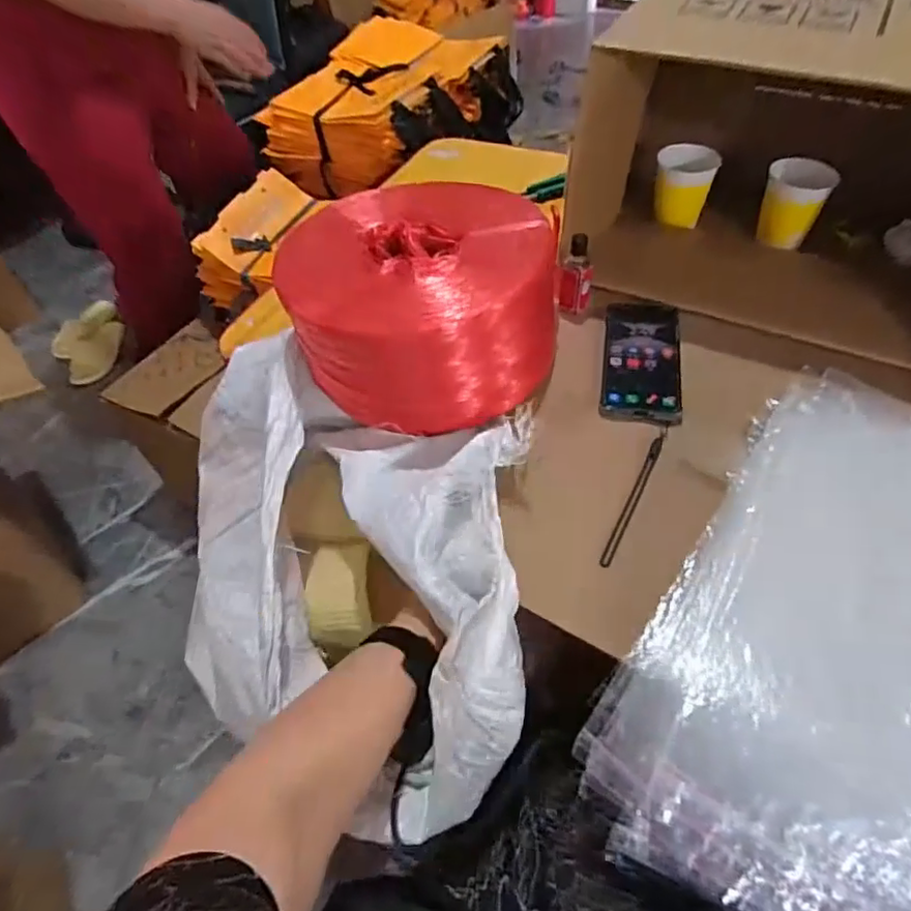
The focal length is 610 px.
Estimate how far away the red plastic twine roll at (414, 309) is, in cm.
61.7
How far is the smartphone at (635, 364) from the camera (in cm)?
60.8
